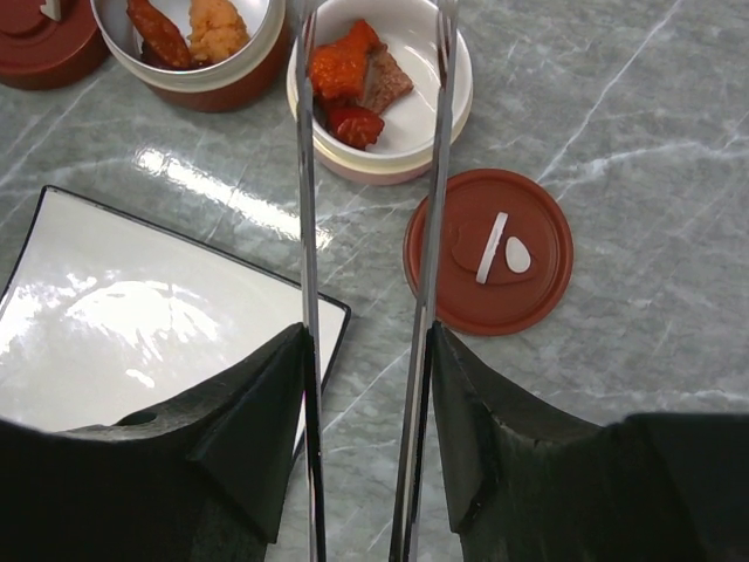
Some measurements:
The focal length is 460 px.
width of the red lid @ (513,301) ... 8.9 centimetres.
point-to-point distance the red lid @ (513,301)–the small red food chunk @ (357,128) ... 15.2 centimetres.
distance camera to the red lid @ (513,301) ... 31.1 centimetres.
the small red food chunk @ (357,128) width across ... 3.3 centimetres.
